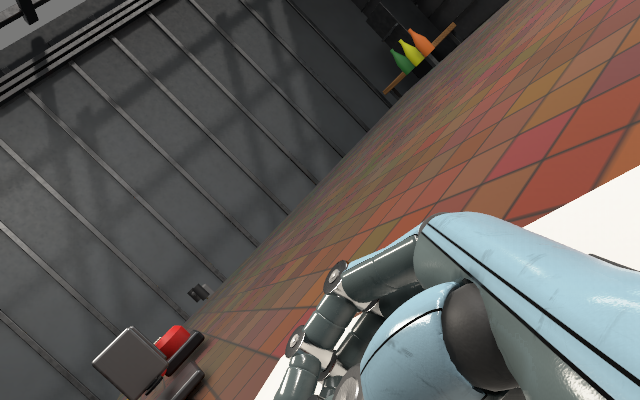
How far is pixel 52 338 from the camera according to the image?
4.342 metres

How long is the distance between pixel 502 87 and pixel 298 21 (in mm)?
5891

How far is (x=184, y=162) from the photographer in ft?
16.988

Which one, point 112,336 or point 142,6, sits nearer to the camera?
point 112,336

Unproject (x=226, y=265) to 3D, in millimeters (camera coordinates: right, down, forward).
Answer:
(-1054, 739, 5063)

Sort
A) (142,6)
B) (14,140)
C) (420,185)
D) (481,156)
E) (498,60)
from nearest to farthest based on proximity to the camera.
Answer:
(481,156)
(420,185)
(498,60)
(14,140)
(142,6)

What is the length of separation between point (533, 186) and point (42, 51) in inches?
229.40

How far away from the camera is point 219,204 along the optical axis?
203.15 inches

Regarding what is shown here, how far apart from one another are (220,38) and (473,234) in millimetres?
6097

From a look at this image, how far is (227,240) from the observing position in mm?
5133

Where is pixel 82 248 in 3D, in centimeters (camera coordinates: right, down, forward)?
(-244.0, 49.8, 461.3)

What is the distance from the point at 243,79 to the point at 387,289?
5806 mm

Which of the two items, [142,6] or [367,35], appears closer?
[142,6]

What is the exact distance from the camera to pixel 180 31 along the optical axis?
5545mm

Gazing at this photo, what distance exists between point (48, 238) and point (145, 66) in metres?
2.212

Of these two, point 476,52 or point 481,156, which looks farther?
point 476,52

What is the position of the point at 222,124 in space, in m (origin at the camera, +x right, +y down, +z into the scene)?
(-1.182, -0.915, 5.443)

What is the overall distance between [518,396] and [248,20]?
630.8 centimetres

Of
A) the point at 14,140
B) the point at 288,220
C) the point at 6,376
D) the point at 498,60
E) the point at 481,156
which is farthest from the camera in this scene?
the point at 14,140

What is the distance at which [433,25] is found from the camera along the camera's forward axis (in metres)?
5.585

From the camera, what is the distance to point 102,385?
172.82 inches

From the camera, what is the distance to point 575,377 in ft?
0.211

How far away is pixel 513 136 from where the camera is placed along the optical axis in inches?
19.93
